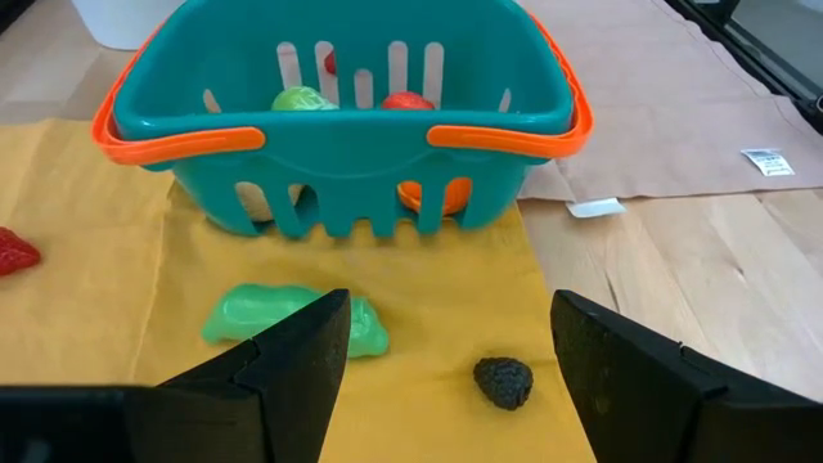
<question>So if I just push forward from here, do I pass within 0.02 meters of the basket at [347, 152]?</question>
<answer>No.</answer>
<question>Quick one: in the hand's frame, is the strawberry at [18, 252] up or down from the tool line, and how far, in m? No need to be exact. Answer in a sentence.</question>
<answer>The up/down move of the end effector in its own frame that lines it up with the strawberry at [18, 252] is 0.03 meters down.</answer>
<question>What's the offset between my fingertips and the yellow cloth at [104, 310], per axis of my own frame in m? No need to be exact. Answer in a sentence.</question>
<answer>Measured from the fingertips in the gripper frame, the yellow cloth at [104, 310] lies 0.18 meters left, 0.06 meters down and 0.10 meters forward.</answer>
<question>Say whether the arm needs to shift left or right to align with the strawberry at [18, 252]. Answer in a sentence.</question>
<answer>From the hand's current position, the strawberry at [18, 252] is to the left.</answer>
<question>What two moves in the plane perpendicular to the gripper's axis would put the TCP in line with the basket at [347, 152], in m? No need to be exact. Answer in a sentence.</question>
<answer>To line the gripper up with the basket at [347, 152] in its own frame, it should move 0.04 meters left and 0.03 meters up.</answer>
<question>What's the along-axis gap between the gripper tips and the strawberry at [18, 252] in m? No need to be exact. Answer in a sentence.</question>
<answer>The axial distance from the jaws to the strawberry at [18, 252] is 0.12 meters.</answer>
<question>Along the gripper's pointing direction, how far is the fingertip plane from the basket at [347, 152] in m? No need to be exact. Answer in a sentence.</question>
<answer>In the pointing direction, the distance still to close between the jaws and the basket at [347, 152] is 0.09 meters.</answer>
